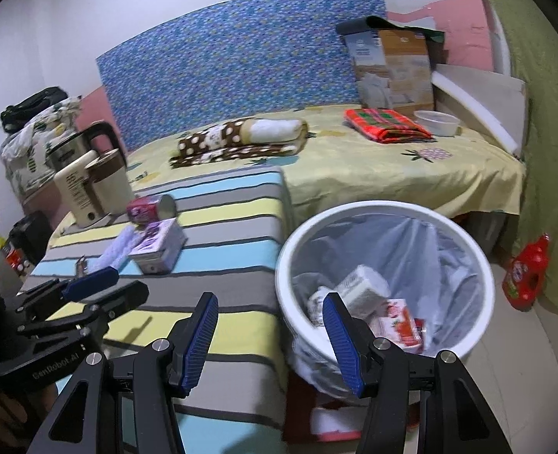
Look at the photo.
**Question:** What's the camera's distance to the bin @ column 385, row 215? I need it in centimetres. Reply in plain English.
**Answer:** Relative to the camera, the bin @ column 385, row 215 sits at a depth of 31.3 cm.

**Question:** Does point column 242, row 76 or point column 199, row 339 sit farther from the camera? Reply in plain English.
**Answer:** Checking point column 242, row 76 against point column 199, row 339, the farther from the camera turns out to be point column 242, row 76.

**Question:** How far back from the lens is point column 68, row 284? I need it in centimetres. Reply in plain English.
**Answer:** From where the picture was taken, point column 68, row 284 is about 13.9 cm away.

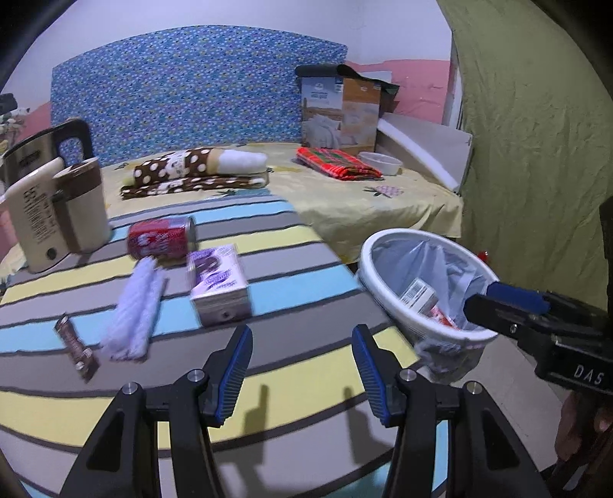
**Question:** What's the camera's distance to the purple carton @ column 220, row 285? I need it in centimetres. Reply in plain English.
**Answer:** Relative to the camera, the purple carton @ column 220, row 285 sits at a depth of 18.7 cm.

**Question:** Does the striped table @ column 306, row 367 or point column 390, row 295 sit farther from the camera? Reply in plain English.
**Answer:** Checking the striped table @ column 306, row 367 against point column 390, row 295, the farther from the camera turns out to be point column 390, row 295.

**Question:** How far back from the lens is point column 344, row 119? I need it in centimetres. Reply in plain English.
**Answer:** From where the picture was taken, point column 344, row 119 is about 104.4 cm away.

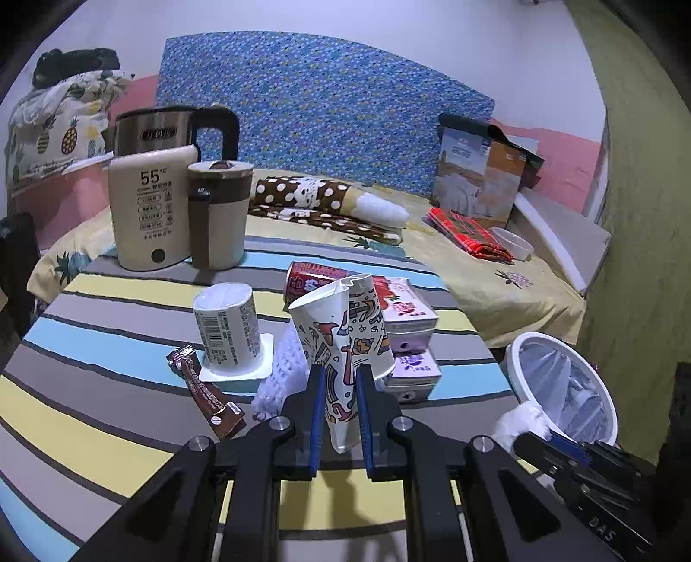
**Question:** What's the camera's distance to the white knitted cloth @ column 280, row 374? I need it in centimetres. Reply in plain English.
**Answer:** Relative to the camera, the white knitted cloth @ column 280, row 374 sits at a depth of 18.6 cm.

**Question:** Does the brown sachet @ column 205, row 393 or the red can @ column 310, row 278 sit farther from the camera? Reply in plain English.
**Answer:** Checking the brown sachet @ column 205, row 393 against the red can @ column 310, row 278, the farther from the camera turns out to be the red can.

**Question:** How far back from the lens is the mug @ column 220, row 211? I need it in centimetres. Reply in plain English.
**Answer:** From where the picture was taken, the mug @ column 220, row 211 is about 27.5 cm away.

